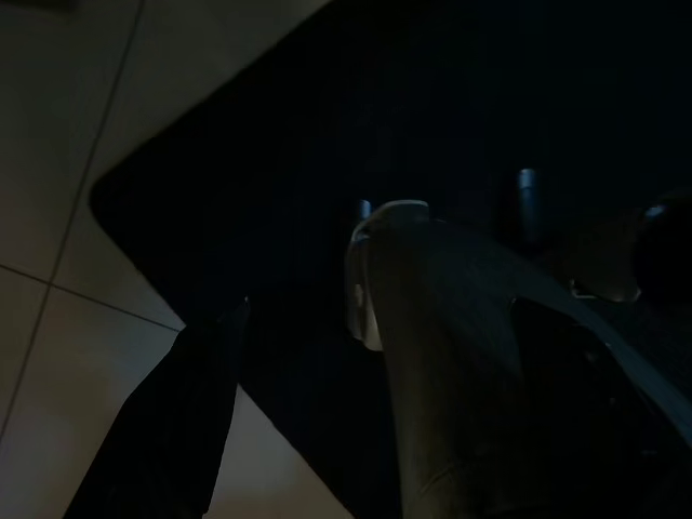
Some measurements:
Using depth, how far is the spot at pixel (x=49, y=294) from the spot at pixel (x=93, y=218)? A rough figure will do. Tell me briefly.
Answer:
I'd say 14 centimetres.
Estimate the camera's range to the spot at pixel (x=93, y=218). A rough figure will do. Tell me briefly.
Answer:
I'd say 62 centimetres.
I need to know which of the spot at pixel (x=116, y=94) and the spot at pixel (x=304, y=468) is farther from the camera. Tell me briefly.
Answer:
Looks like the spot at pixel (x=304, y=468).
